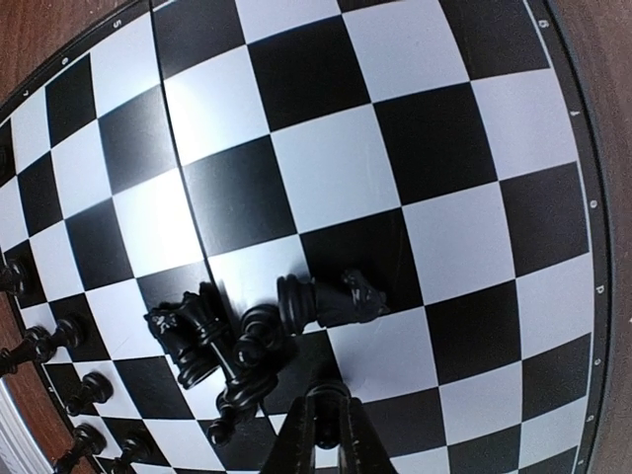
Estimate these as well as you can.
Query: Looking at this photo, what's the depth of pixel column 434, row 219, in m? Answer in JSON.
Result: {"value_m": 0.095}
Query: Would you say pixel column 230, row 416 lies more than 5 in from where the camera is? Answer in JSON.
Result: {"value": false}
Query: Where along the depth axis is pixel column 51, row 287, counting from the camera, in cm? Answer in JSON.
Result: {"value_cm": 11.8}
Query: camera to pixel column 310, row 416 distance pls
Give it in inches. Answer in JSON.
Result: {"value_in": 3.2}
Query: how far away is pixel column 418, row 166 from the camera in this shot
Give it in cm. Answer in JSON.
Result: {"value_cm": 9.3}
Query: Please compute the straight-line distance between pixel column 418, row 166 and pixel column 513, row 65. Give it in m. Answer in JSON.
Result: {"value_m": 0.047}
